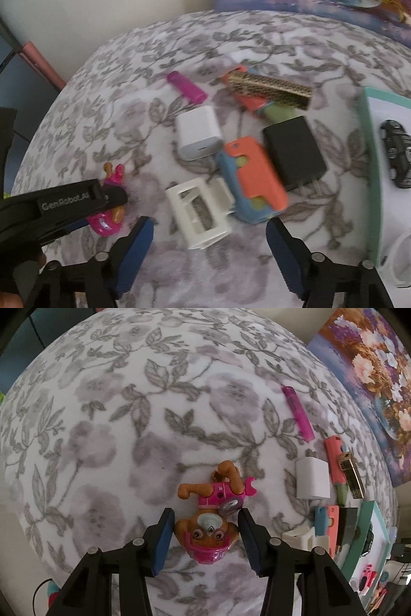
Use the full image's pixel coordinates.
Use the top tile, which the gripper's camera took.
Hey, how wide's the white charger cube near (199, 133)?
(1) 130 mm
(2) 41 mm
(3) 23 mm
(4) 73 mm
2
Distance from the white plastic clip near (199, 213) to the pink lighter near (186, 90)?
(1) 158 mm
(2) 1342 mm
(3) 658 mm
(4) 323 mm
1
